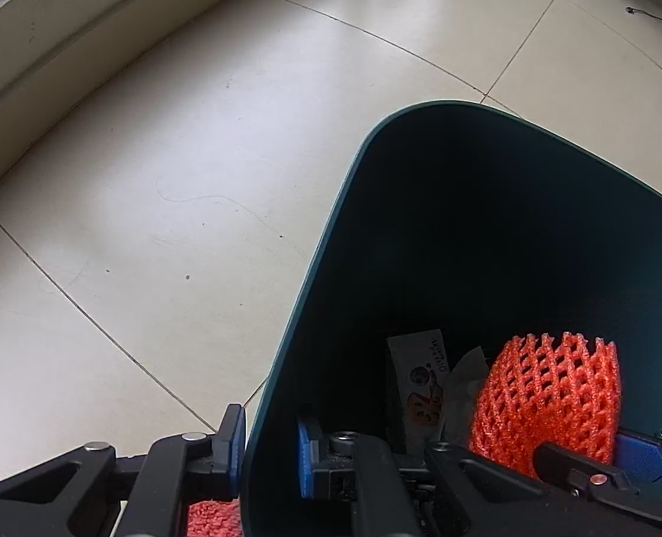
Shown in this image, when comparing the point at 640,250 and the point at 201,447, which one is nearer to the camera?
the point at 201,447

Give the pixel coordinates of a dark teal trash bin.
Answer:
[304, 293]

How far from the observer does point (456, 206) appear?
0.266m

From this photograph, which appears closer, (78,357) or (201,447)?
(201,447)

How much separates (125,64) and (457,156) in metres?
0.628

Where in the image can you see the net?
(549, 395)

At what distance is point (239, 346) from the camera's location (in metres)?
0.448

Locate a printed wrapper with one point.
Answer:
(419, 382)

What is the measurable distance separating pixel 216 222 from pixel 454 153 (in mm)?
340

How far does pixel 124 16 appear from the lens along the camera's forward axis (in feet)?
1.881

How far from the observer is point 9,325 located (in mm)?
430

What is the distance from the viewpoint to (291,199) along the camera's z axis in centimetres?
52.7

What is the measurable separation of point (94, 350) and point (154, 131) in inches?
12.21

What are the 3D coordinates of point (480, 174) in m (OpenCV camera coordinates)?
(0.086, -0.054, 0.241)

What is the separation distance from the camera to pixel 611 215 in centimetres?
21.9

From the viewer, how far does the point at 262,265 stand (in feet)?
1.600

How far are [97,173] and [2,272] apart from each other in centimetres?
18.3

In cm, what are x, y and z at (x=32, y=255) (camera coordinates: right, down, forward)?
(-37.1, -2.4, 47.1)

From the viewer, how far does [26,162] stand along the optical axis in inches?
20.98

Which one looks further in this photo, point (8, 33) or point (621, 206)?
point (8, 33)
